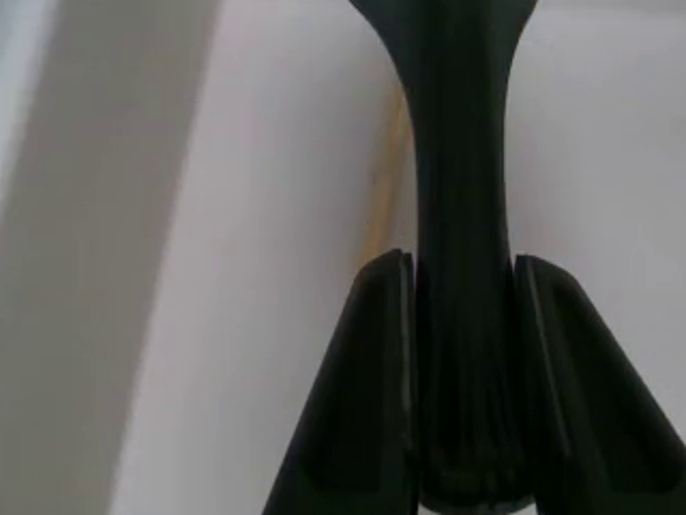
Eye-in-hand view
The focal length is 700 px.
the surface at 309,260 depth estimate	41.4 cm.
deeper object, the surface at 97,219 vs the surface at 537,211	The surface at 537,211.
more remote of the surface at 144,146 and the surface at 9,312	The surface at 144,146.
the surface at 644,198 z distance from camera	39.4 cm.
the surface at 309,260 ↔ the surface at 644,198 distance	19.8 cm.
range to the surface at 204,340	40.9 cm.
